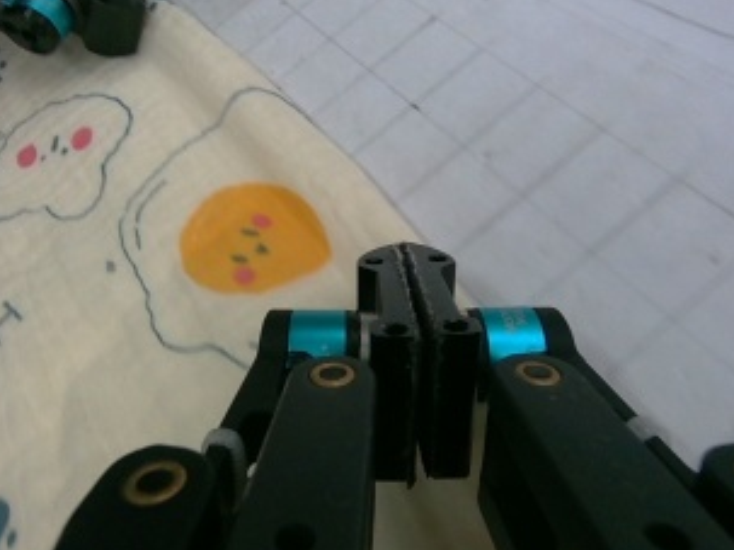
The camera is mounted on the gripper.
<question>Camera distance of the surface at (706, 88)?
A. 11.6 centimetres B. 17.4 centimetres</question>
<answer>A</answer>
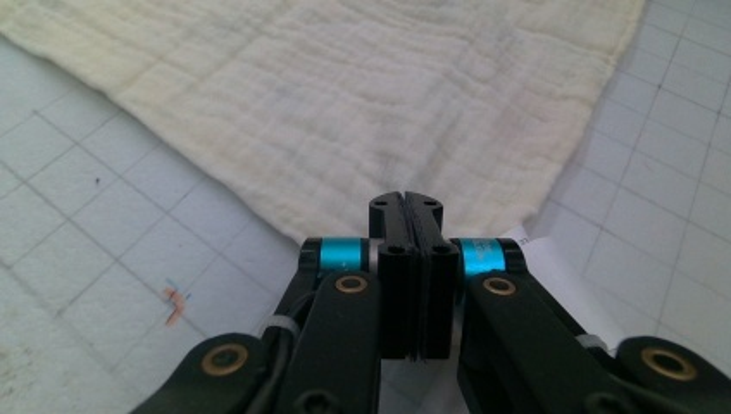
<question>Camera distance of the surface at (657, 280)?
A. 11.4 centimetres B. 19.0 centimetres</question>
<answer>A</answer>
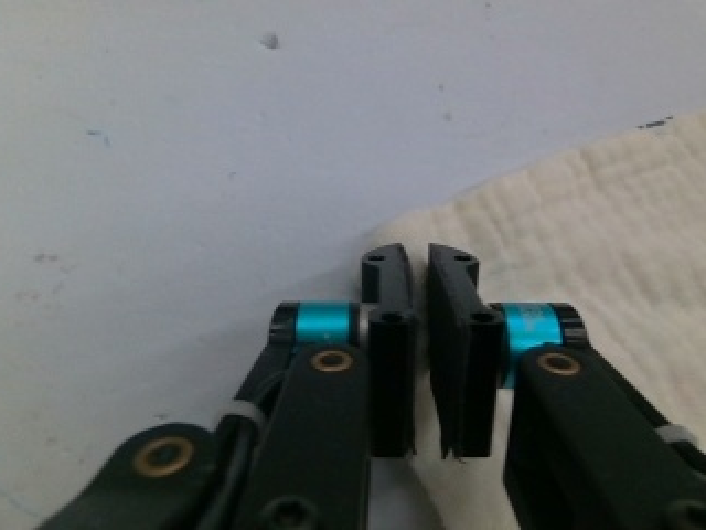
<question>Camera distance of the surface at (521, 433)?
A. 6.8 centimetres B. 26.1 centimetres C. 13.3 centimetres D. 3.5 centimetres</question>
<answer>A</answer>
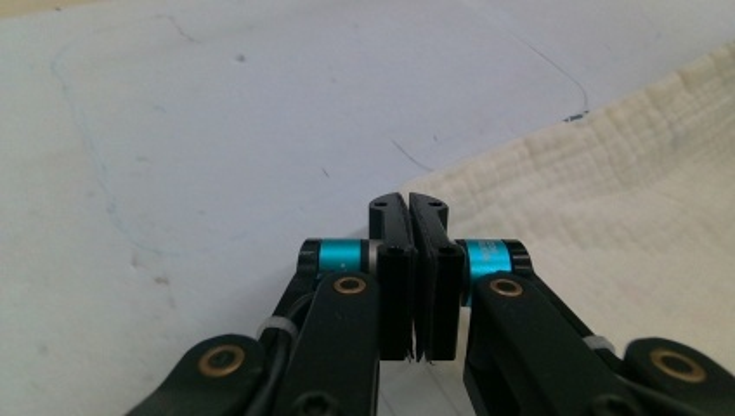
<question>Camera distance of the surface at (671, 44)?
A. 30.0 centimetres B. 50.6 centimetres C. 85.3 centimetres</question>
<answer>A</answer>
